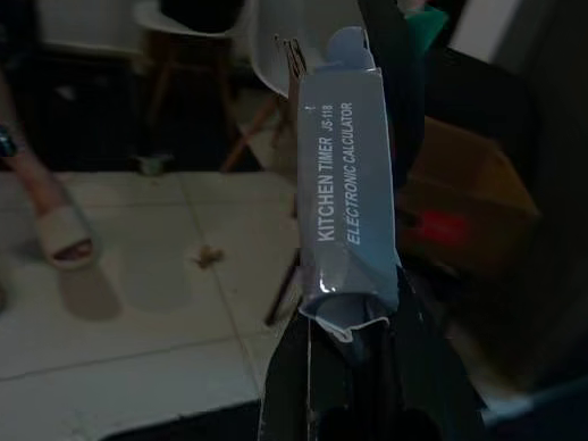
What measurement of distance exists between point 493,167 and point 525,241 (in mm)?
234

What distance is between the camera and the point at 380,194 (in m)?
0.086

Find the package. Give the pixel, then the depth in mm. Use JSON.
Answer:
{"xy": [343, 194], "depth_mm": 86}

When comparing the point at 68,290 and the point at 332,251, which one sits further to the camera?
the point at 68,290

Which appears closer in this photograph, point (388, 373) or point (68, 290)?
point (388, 373)

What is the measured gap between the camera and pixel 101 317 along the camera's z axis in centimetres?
108.4

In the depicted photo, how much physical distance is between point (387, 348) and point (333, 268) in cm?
1.5

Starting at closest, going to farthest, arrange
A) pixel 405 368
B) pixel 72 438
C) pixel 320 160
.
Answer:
pixel 405 368 → pixel 320 160 → pixel 72 438

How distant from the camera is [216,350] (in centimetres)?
107.5

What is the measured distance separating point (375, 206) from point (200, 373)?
40.03 inches

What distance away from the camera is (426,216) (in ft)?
2.824

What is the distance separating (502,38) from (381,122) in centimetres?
113.3

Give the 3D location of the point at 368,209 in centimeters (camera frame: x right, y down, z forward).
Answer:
(1.4, -0.2, 8.5)

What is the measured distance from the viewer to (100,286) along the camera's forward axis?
3.783 ft

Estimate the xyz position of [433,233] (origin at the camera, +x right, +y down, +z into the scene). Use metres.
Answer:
(0.269, 0.024, 0.881)

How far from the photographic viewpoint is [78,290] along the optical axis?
1.129m

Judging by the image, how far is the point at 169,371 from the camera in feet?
3.321

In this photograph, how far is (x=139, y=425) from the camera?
902mm
